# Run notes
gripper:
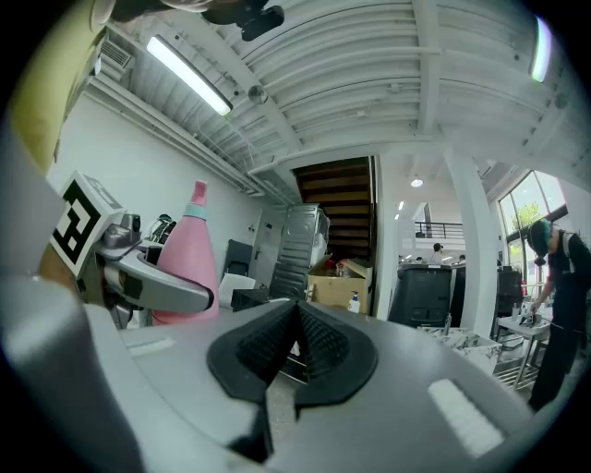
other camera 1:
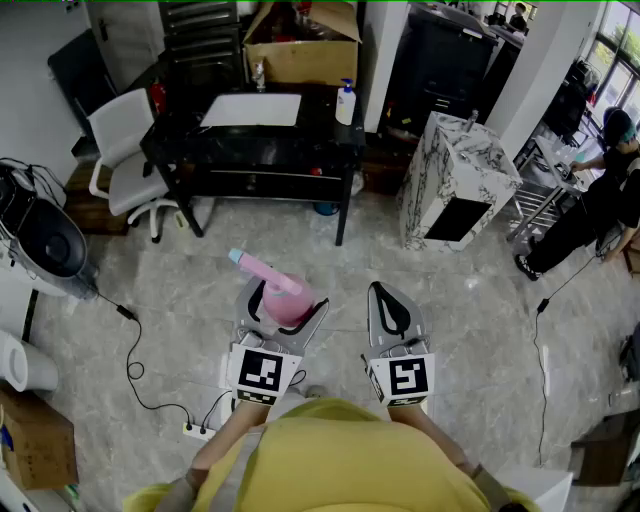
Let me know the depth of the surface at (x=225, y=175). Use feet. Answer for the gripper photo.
8.3 feet
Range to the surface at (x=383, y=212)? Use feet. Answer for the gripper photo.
4.5 feet
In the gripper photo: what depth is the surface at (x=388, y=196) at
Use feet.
4.4 feet
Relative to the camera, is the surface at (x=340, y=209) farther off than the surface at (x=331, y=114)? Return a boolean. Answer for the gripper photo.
true
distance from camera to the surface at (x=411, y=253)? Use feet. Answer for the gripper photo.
7.2 feet
